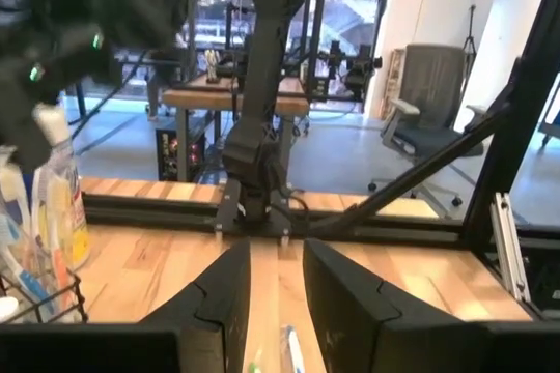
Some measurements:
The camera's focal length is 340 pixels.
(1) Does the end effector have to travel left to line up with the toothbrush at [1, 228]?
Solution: Yes.
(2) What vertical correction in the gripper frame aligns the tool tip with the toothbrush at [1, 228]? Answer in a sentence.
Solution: In the tool frame, the vertical correction needed to align with the toothbrush at [1, 228] is 4.8 centimeters down.
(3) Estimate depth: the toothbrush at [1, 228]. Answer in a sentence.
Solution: The camera is separated from the toothbrush at [1, 228] by 23.0 centimeters.
